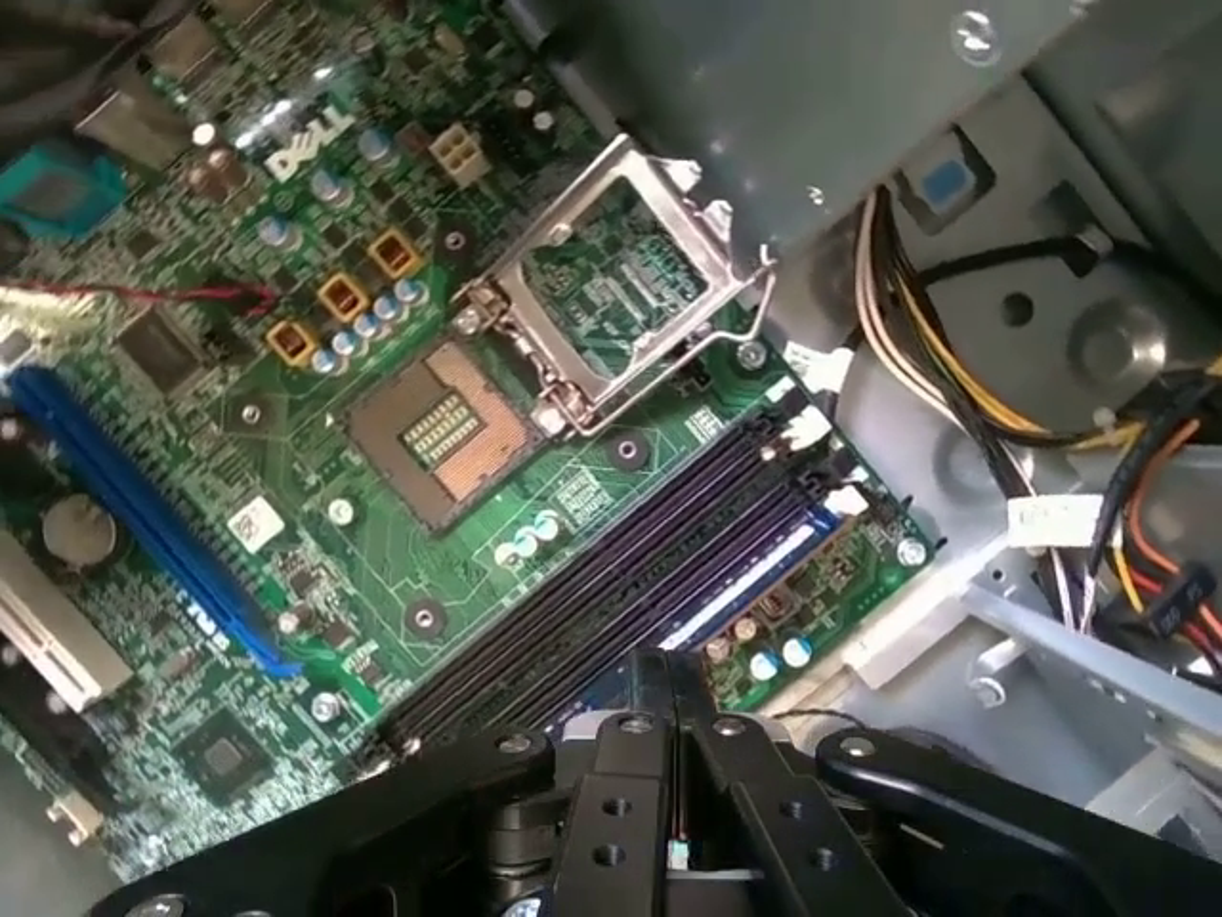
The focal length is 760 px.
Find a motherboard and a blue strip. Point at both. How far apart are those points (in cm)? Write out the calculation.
Motherboard: pixel (354, 497), depth ≈ 21.3 cm
Blue strip: pixel (107, 472), depth ≈ 20.1 cm
Offset across the image ≈ 6.4 cm
Depth offset = 21.3 - 20.1 = 1.2 cm
Distance = √(offset across the image² + depth offset²) = √(6.4² + 1.2²) = 6.5 cm
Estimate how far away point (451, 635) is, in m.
0.216
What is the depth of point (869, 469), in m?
0.214
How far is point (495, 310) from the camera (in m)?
0.207
